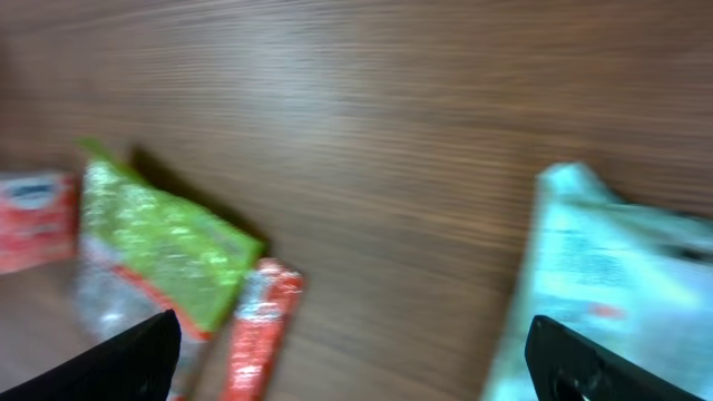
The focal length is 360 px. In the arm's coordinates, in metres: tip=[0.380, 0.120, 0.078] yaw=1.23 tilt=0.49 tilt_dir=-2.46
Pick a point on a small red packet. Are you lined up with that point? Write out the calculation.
Small red packet: at (38, 199)
Where the gripper would land: (429, 242)
Gap right in the image ≈ -0.299 m
Gap up in the image ≈ 0.001 m
Image right, in the arm's axes = (cos(yaw), sin(yaw)) = (cos(1.23), sin(1.23)) = (0.334, 0.942)
Image up, in the arm's axes = (-sin(yaw), cos(yaw)) = (-0.942, 0.334)
Move = gap right × image right + gap up × image up = -0.299 × (0.334, 0.942) + 0.001 × (-0.942, 0.334) = (-0.101, -0.281) m
Goal = tip + move = (0.380, 0.120) + (-0.101, -0.281) = (0.279, -0.161) m
Length of the move = √((-0.101)² + (-0.281)²) = 0.299 m
Lined up (within 0.02 m)? 0.299 ≥ 0.02, so no
